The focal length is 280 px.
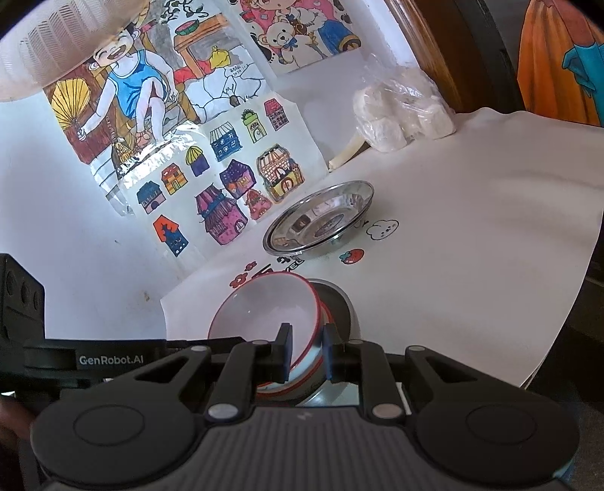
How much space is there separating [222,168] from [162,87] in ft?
0.656

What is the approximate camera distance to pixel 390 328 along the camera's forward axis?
0.711 feet

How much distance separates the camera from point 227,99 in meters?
0.443

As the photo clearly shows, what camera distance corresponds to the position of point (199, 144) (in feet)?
1.467

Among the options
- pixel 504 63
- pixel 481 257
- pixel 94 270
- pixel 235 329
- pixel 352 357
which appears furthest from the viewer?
pixel 504 63

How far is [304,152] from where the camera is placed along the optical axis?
0.542 metres

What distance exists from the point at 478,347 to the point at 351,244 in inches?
8.11

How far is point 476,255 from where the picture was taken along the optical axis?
22.3cm

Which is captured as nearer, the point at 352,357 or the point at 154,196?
the point at 352,357

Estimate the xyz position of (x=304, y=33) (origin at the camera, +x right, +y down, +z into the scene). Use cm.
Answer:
(-0.3, -48.9, 45.2)

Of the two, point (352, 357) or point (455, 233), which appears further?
point (455, 233)

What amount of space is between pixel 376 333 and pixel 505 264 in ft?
0.422

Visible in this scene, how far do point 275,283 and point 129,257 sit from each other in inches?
15.87

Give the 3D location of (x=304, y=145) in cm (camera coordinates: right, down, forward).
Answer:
(-0.2, -23.7, 53.7)

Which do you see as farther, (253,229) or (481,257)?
(253,229)

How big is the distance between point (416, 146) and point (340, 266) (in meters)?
0.334

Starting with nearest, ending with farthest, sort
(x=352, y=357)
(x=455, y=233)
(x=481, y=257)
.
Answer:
1. (x=352, y=357)
2. (x=481, y=257)
3. (x=455, y=233)

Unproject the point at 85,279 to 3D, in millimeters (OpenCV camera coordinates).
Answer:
(-423, 33, 414)

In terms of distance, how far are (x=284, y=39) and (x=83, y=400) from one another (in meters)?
0.633

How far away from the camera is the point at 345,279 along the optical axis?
295 millimetres

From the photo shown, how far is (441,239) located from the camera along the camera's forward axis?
265mm

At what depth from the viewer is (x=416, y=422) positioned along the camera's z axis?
49mm

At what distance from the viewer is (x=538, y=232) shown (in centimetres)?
19.5
